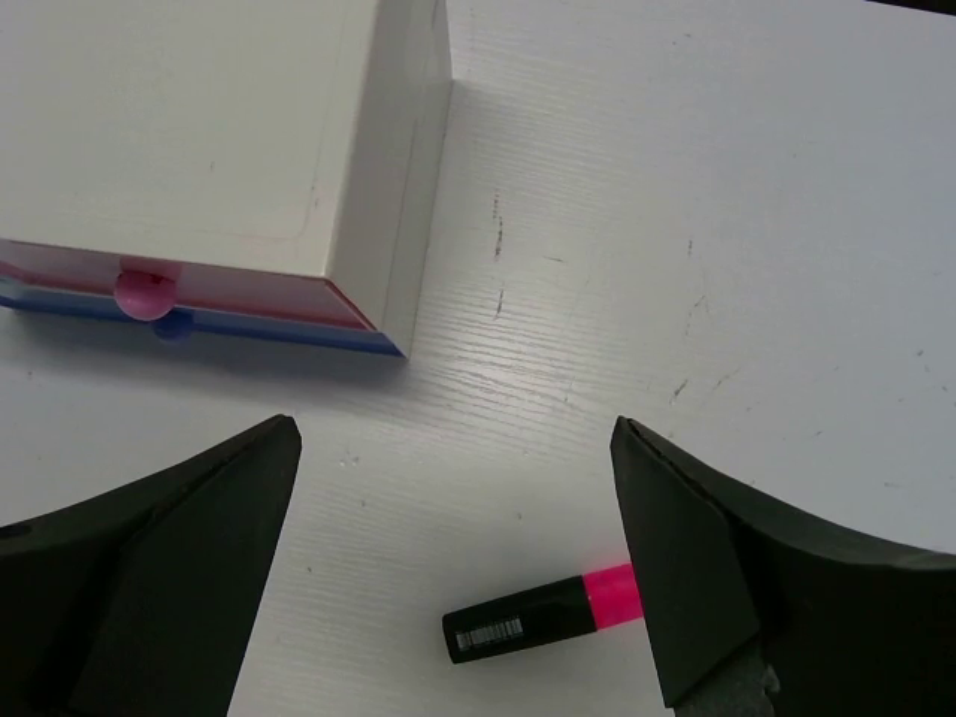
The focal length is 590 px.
[request] How far laterally do the gripper fingers have to travel to be aligned with the pink highlighter @ (547, 613) (millimetres)?
[reply] Right: 40 mm.
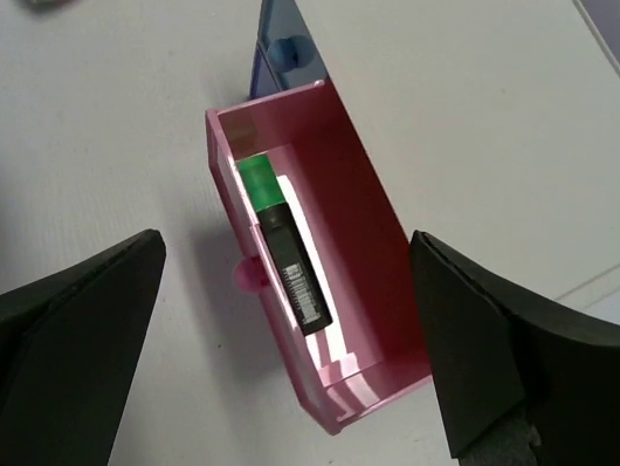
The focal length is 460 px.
[request] How far laterally do the gripper fingers have to travel to be aligned with the green-capped highlighter @ (284, 244) (millimetres)?
[reply] Left: 6 mm.
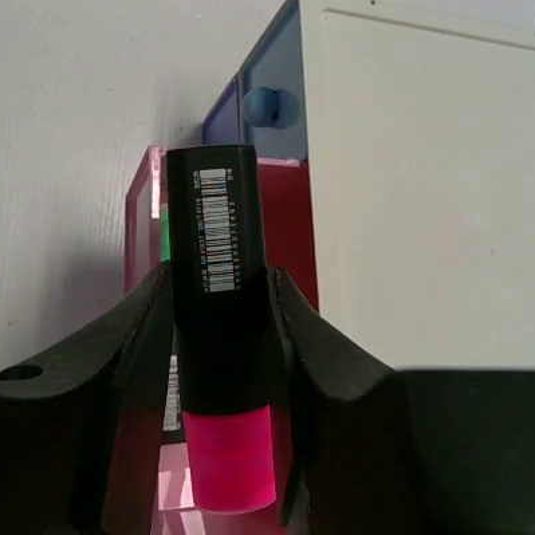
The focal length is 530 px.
[request] How far laterally do the gripper fingers have to travel to be aligned with the pink cap @ (231, 461) (millimetres)?
[reply] Right: 3 mm.
